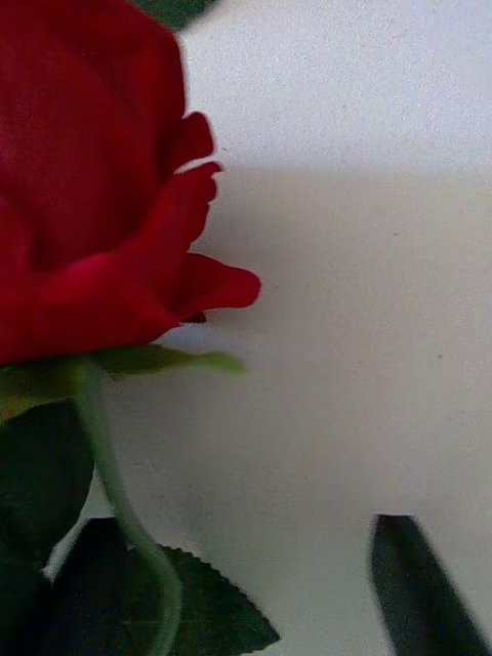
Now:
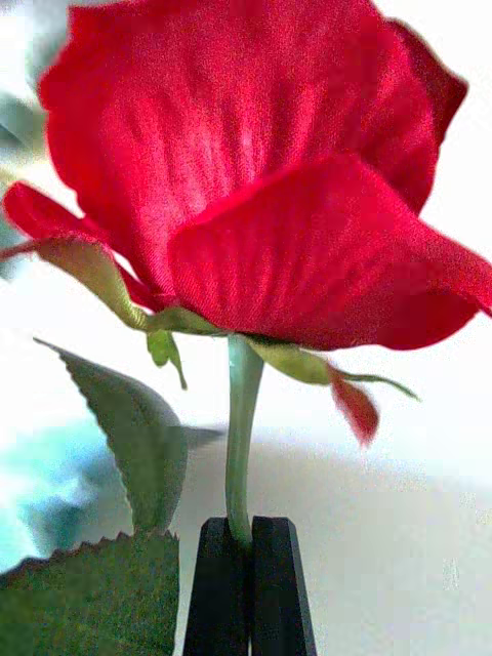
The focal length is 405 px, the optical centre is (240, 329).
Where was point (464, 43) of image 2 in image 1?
out of view
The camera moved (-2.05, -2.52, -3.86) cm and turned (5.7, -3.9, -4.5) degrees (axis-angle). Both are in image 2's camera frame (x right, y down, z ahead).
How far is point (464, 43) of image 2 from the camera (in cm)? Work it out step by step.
Same point in image 1: out of view, so can't triangulate
Estimated depth ≈ 17.5 cm
